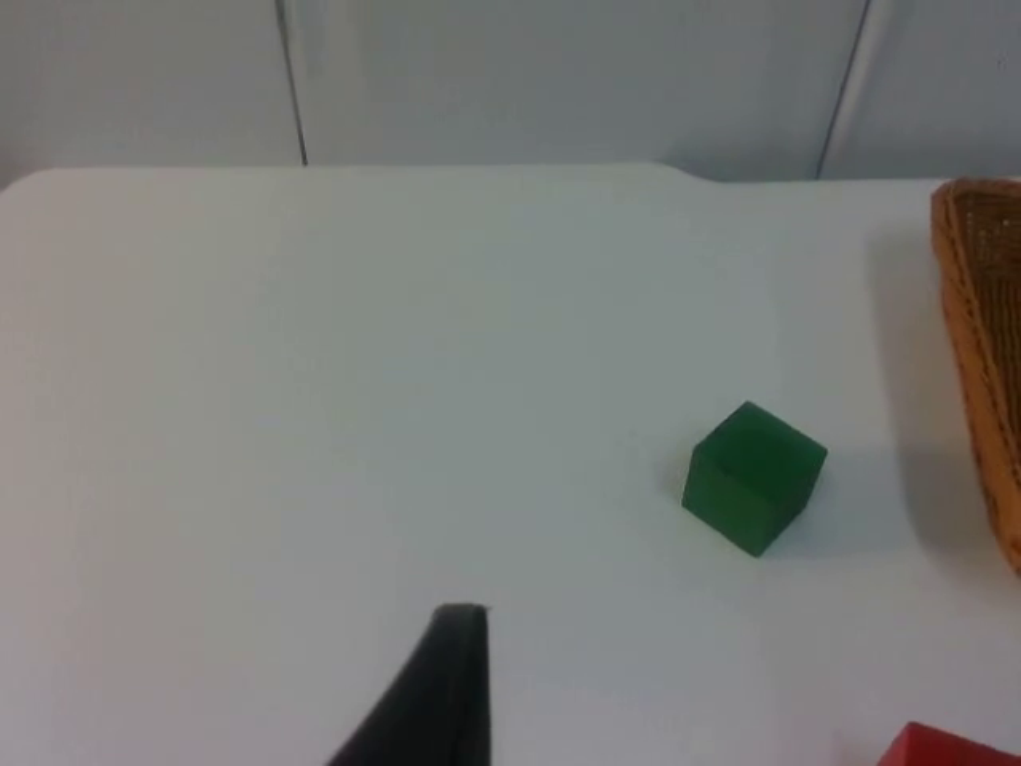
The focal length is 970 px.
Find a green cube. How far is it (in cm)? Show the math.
Pixel: (753, 471)
Edge pixels: (715, 529), (786, 422)
Apparent size = √((786 - 715)² + (529 - 422)²) = 128 px
Actual size ≈ 6.7 cm
Depth = focal length · actual size / apparent size = 970 · 6.7 / 128 = 50.8 cm
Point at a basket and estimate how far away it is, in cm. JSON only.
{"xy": [977, 214], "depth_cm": 64.0}
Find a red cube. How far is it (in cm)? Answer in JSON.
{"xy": [919, 738], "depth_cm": 40.3}
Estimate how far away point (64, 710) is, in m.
0.452
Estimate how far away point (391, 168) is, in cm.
74.8
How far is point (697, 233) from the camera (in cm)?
70.2
